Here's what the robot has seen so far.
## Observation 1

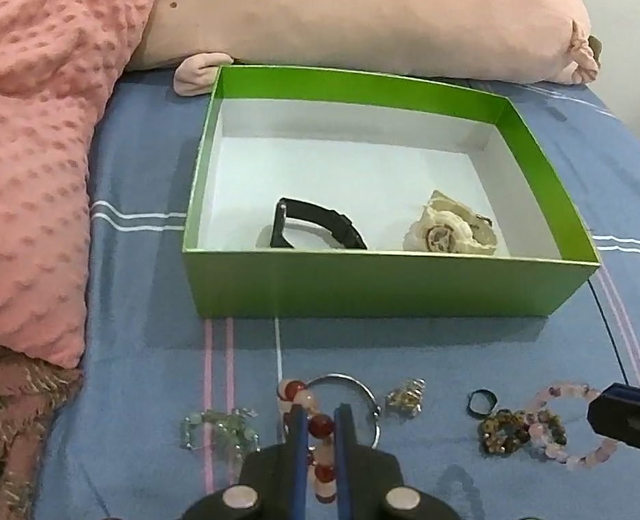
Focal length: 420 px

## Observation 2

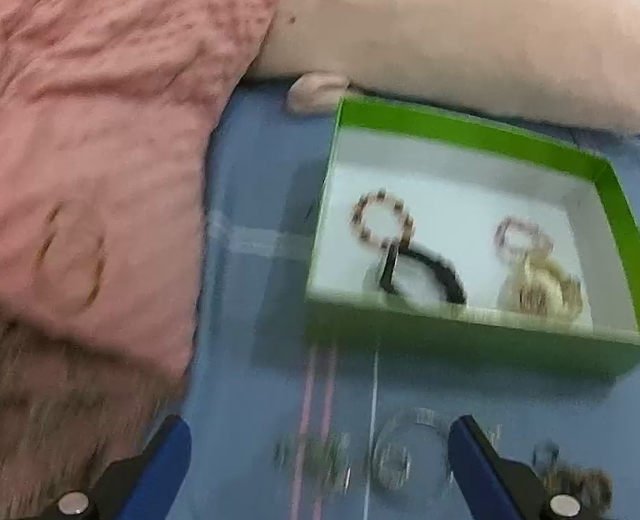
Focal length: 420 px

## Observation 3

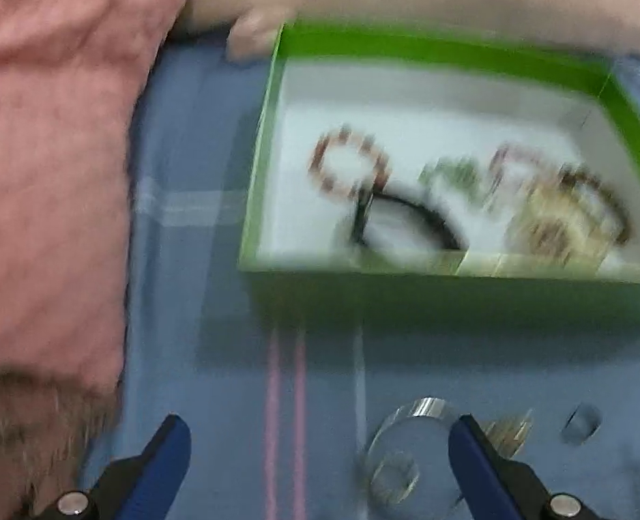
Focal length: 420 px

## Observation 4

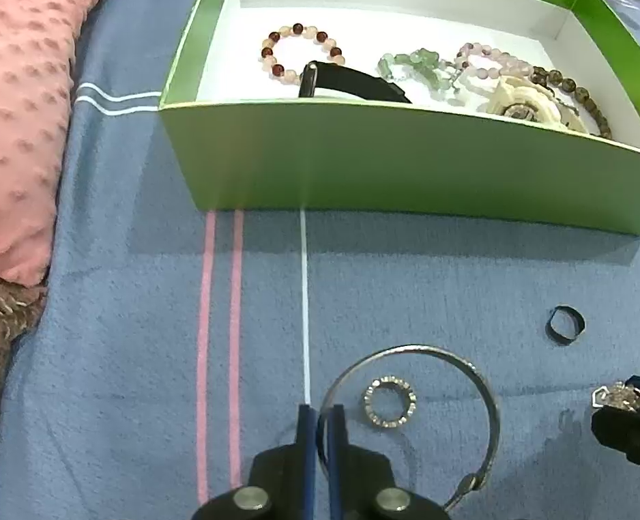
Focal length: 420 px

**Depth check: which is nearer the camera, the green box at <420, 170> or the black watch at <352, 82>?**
green box

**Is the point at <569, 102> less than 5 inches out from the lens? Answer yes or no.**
No.

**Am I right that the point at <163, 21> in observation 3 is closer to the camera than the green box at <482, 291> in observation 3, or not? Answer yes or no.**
No.

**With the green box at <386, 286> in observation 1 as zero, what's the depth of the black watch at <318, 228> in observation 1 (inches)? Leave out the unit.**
2.7

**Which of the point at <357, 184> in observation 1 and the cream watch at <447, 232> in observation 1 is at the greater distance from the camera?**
point at <357, 184> in observation 1

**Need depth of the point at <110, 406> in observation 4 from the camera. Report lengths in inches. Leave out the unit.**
6.3

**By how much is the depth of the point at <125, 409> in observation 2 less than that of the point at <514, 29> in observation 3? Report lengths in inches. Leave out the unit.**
5.1

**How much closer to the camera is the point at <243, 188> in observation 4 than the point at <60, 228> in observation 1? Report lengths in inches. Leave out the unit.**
1.9

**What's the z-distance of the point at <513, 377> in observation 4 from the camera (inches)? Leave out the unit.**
6.8

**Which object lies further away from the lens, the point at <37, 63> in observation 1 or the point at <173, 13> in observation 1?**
point at <173, 13> in observation 1

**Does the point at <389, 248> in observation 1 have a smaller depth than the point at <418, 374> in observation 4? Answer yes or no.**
No.

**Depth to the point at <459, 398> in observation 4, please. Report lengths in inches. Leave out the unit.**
6.6

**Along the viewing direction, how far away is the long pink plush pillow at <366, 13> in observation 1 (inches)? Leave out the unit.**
15.8

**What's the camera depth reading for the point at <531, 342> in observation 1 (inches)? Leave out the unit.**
11.4

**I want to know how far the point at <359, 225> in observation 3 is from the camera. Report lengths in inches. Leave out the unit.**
9.0

